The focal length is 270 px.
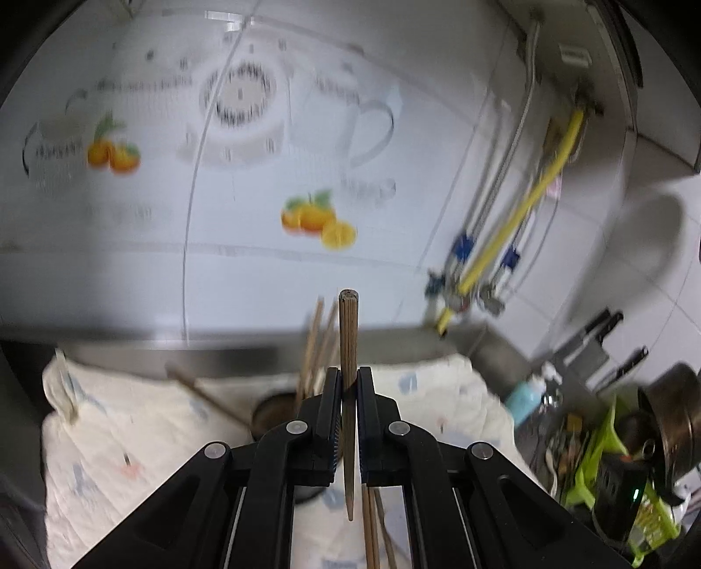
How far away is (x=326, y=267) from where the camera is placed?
0.338 meters

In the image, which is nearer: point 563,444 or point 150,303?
point 150,303

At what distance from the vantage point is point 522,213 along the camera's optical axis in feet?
1.183

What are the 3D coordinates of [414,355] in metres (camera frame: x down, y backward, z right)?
(0.100, -0.513, 0.124)

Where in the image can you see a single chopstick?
(348, 350)

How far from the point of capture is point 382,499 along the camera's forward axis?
29.1 centimetres

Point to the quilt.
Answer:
(132, 438)

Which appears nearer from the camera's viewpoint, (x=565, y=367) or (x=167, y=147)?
(x=167, y=147)

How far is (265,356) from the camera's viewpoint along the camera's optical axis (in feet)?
1.108

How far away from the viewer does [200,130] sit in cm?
18.0

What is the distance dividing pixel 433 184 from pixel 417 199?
1.32 inches

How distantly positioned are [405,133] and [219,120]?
0.209 metres

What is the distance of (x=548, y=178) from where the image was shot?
313mm

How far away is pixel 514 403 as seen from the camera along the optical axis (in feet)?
1.595

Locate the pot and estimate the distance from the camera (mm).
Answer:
[281, 414], 271 mm

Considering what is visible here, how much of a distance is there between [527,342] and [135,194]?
74.6 cm

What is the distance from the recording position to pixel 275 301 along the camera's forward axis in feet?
1.088

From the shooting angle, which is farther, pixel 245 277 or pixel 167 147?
pixel 245 277

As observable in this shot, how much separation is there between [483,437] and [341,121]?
0.554 metres

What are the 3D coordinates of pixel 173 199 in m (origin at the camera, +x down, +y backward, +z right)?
(-0.101, -0.205, -0.172)
